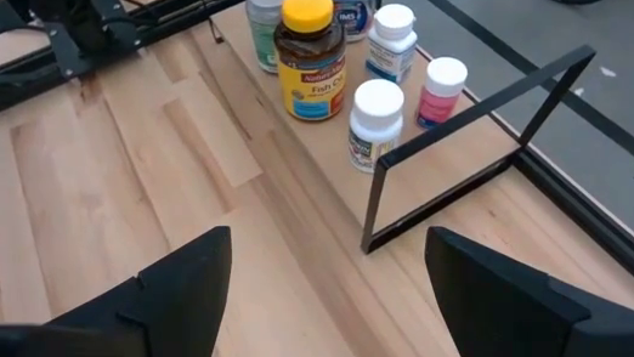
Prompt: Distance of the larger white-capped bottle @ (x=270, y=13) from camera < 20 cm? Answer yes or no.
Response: no

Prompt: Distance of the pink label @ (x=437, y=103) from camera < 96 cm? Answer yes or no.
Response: yes

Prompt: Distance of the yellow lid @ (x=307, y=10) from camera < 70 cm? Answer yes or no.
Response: yes

